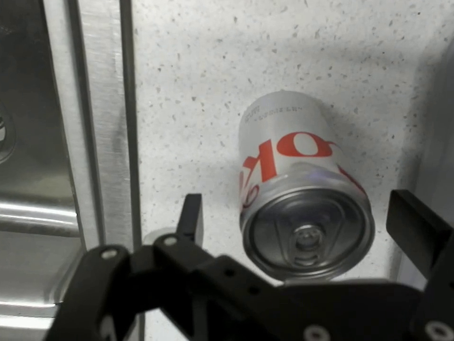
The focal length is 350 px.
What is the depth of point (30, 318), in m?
0.352
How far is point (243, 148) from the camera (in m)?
0.183
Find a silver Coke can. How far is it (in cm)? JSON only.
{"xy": [303, 184], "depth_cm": 13.1}
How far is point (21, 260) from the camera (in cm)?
39.0
